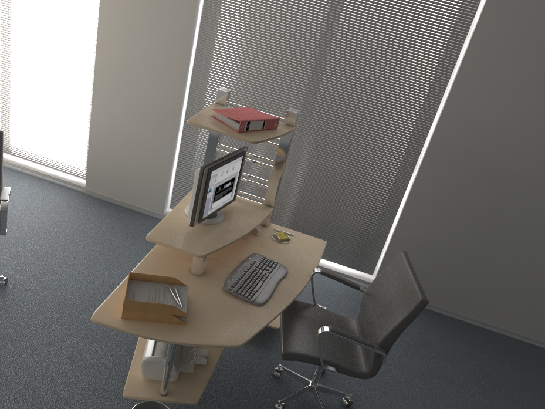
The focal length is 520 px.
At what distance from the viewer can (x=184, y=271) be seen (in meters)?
2.92

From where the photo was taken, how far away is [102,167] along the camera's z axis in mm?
4748

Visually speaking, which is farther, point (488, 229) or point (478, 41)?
point (488, 229)

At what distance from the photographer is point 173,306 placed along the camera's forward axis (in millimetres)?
2476

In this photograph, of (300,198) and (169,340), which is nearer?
(169,340)

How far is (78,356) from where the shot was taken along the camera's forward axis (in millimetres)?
3150

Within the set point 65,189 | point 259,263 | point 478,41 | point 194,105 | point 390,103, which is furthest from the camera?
point 65,189

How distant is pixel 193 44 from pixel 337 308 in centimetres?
242

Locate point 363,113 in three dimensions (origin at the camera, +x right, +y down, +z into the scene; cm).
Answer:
(71, -71, 408)

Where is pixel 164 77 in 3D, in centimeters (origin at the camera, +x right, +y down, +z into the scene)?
(-89, -104, 427)

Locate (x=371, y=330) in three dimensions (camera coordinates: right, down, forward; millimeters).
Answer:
(559, 712, 2934)

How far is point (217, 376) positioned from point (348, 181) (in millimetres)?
1925

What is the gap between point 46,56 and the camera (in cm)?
451

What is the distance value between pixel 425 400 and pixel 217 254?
1.75 m

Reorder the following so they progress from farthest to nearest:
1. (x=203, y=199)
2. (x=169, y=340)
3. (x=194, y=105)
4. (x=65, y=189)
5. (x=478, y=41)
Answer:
(x=65, y=189)
(x=194, y=105)
(x=478, y=41)
(x=203, y=199)
(x=169, y=340)

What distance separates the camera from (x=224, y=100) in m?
3.32

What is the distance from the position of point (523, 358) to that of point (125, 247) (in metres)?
3.36

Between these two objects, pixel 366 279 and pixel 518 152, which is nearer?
pixel 518 152

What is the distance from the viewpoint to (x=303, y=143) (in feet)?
14.1

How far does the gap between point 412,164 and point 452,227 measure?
2.00 ft

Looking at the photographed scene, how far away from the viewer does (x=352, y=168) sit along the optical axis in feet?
14.0

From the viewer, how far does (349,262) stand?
15.2 ft

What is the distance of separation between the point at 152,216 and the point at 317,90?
1.91 m
